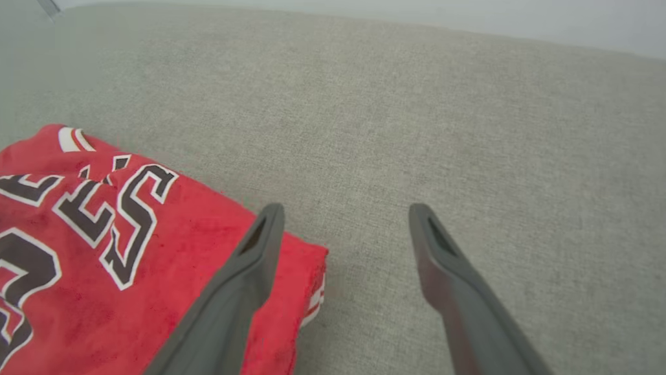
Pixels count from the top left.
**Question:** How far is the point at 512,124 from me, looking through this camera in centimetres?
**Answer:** approx. 25.2 centimeters

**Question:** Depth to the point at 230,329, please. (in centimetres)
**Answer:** approx. 6.8 centimeters

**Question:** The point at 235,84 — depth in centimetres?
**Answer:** approx. 31.5 centimeters

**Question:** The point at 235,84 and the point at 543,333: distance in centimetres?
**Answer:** approx. 31.6 centimeters

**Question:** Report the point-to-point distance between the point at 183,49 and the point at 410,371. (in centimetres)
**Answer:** approx. 39.3 centimeters

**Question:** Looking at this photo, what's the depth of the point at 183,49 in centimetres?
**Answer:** approx. 37.0 centimeters

